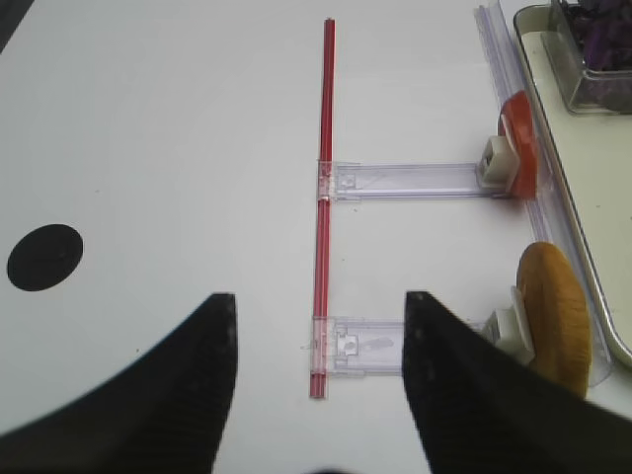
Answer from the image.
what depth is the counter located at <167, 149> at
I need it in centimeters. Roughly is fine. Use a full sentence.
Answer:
The z-distance from the camera to the counter located at <167, 149> is 45 centimeters.
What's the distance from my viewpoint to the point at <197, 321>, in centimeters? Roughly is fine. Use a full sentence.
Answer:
The image puts the point at <197, 321> at a depth of 10 centimeters.
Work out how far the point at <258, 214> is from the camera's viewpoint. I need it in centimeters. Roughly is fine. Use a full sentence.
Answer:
The distance between the camera and the point at <258, 214> comes out to 40 centimeters.
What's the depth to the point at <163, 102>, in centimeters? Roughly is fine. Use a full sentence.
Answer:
In camera coordinates, the point at <163, 102> has a depth of 48 centimeters.
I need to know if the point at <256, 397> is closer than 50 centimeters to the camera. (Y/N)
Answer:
Y
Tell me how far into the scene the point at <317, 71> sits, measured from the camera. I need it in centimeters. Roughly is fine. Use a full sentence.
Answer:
Measured from the camera, the point at <317, 71> is 49 centimeters away.
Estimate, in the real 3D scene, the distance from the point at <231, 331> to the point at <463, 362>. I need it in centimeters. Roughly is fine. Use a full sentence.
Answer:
In the real scene, the point at <231, 331> and the point at <463, 362> are separated by 5 centimeters, point to point.
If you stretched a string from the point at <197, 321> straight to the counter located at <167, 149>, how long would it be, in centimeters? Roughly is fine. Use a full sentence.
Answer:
The distance from the point at <197, 321> to the counter located at <167, 149> is 37 centimeters.
